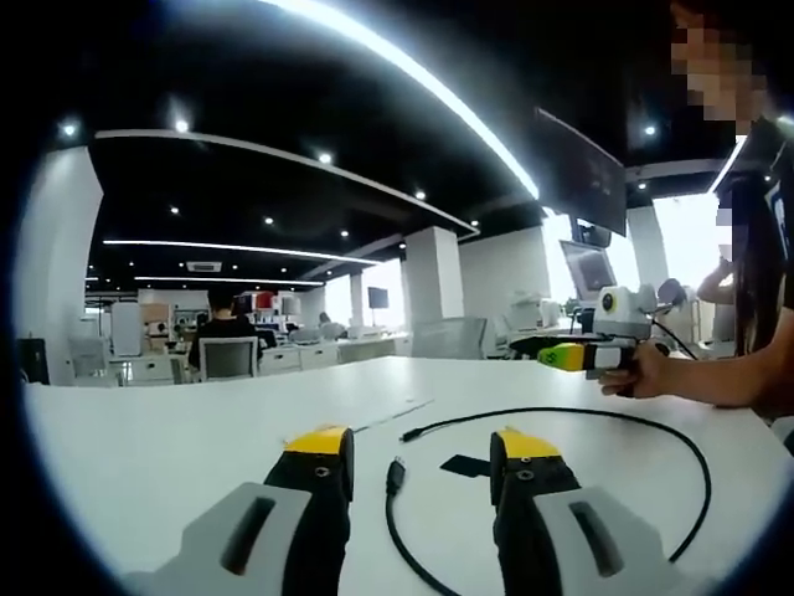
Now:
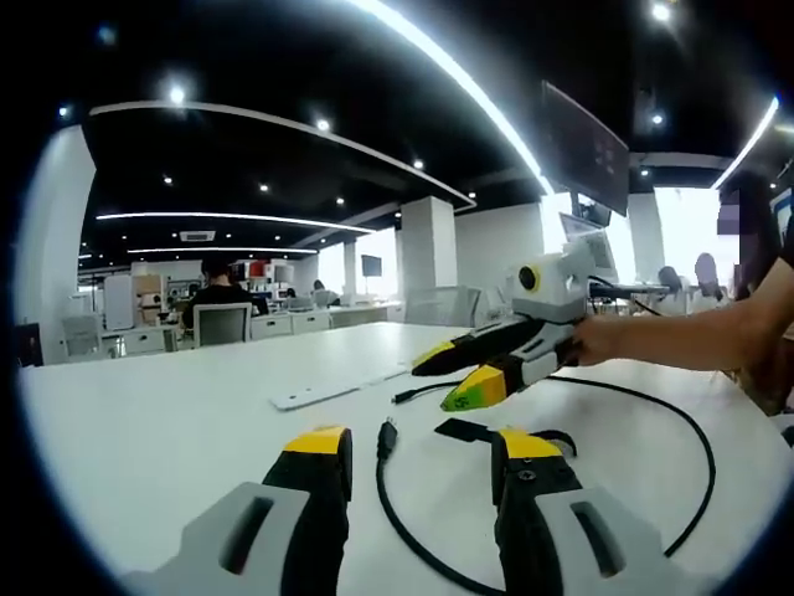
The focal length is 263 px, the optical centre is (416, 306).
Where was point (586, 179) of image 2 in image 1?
[583, 202]
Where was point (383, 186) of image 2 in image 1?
[387, 218]
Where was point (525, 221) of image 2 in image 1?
[528, 246]
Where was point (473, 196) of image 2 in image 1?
[475, 224]
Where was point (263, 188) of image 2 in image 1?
[268, 220]
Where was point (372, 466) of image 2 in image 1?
[382, 501]
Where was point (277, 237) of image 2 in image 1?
[283, 270]
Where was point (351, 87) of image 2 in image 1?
[351, 119]
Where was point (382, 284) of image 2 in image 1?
[389, 316]
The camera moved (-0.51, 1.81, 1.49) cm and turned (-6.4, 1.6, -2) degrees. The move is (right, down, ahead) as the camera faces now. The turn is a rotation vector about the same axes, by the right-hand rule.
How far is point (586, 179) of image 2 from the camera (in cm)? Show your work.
Match in image 1: (583, 202)
Lens distortion: too large to triangulate
Estimated depth ~ 68.0 cm
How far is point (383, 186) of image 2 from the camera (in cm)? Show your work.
Match in image 1: (387, 218)
Lens distortion: too large to triangulate
Estimated depth ~ 399.3 cm
